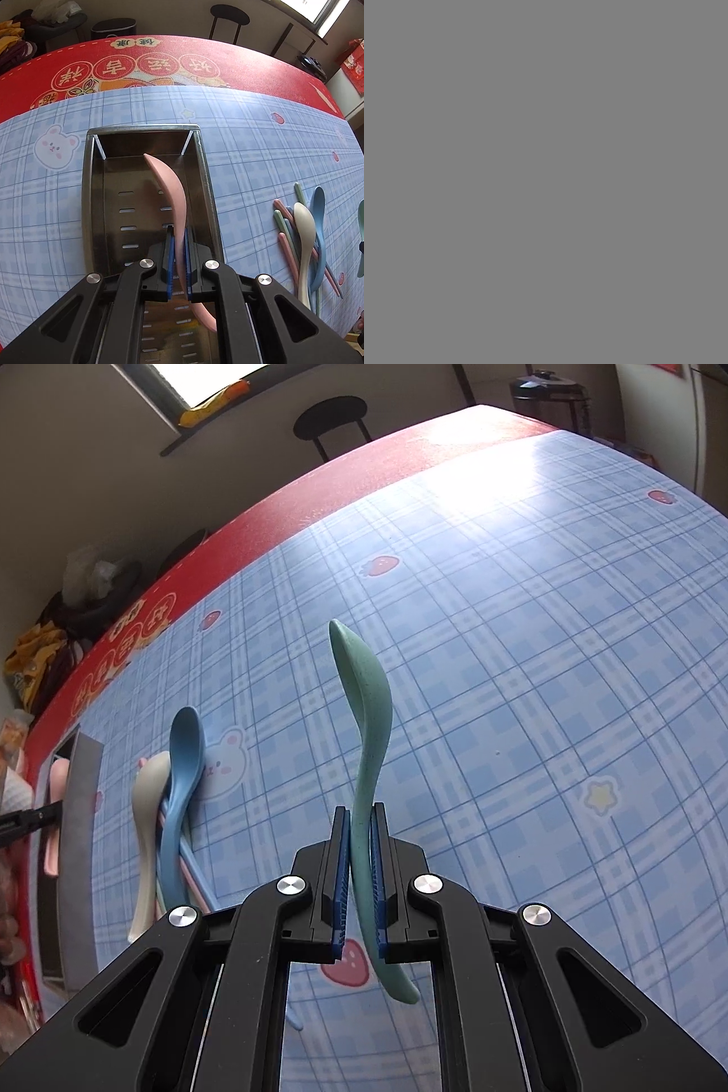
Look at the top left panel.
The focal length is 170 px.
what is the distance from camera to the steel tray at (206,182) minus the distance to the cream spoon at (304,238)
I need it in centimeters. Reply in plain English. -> Roughly -2.6 centimetres.
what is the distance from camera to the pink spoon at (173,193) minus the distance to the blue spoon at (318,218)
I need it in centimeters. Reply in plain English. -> Roughly -6.4 centimetres.
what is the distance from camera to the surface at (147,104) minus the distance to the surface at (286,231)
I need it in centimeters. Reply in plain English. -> Roughly 2.7 centimetres.
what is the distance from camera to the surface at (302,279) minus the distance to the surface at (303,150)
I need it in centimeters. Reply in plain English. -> Roughly -8.7 centimetres.
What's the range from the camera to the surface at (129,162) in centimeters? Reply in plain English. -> Roughly 16.2 centimetres.
